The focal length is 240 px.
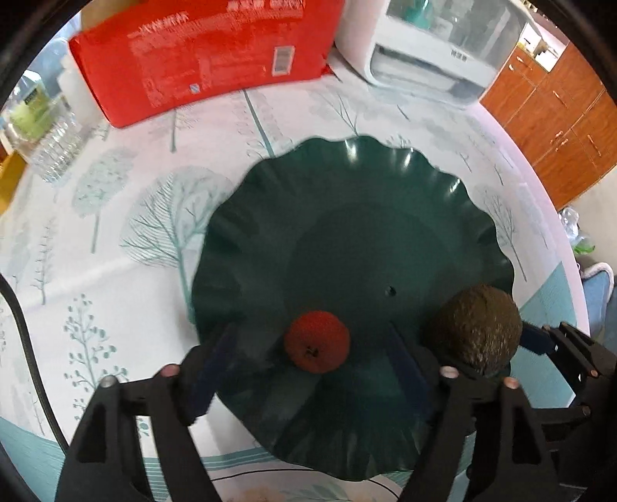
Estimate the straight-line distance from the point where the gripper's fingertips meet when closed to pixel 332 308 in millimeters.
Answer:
20

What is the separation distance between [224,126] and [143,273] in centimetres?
15.3

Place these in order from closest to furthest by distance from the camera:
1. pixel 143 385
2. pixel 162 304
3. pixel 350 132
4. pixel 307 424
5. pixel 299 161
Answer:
1. pixel 143 385
2. pixel 307 424
3. pixel 162 304
4. pixel 299 161
5. pixel 350 132

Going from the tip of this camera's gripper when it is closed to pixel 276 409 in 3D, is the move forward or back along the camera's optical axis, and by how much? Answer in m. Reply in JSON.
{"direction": "back", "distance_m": 0.023}

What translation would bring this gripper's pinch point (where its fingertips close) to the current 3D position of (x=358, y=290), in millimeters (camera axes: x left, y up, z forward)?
(-32, 17, 16)

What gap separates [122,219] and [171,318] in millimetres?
96

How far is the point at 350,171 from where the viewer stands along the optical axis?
0.169 meters

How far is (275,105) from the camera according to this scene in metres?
0.211

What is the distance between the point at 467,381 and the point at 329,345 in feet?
0.218

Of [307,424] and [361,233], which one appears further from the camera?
[361,233]

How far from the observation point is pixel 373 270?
153 mm

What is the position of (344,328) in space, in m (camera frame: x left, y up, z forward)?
(-0.019, -0.034, 0.117)

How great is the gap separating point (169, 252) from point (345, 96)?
0.845ft

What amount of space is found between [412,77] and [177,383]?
41.4 cm

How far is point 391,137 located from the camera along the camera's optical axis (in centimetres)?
21.6

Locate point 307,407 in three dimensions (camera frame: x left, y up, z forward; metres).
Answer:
(0.000, -0.081, 0.115)

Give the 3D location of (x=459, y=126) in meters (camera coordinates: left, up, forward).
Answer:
(-0.231, 0.204, 0.262)

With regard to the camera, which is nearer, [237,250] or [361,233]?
[237,250]

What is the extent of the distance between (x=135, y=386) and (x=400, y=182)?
0.210m

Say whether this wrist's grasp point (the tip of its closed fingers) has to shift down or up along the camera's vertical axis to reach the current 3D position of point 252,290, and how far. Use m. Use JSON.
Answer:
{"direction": "up", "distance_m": 0.018}

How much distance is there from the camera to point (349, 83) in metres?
0.251

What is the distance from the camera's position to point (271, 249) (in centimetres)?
14.1

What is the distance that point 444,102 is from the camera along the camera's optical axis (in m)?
0.282

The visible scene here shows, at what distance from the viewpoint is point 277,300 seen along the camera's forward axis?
0.135 m

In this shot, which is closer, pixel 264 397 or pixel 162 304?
pixel 264 397

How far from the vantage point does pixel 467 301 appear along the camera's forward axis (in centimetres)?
11.7

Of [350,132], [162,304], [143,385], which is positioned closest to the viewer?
[143,385]
